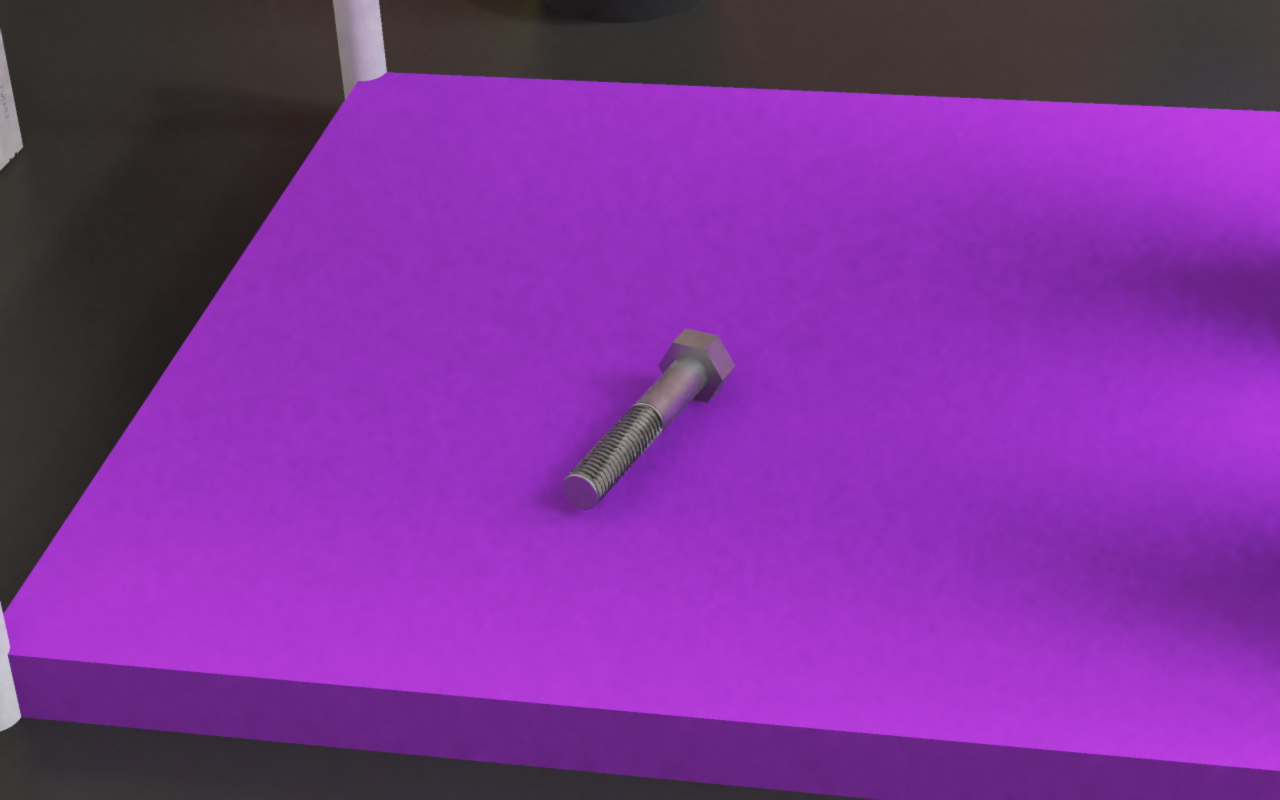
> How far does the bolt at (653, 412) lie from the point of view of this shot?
around 0.536 metres
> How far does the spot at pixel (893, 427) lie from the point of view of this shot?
around 0.543 metres
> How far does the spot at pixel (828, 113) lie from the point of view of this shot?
around 0.660 metres
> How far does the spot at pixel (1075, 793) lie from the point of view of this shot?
around 0.462 metres
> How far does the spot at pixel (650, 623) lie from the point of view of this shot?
around 0.494 metres
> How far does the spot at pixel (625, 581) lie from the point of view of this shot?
around 0.505 metres
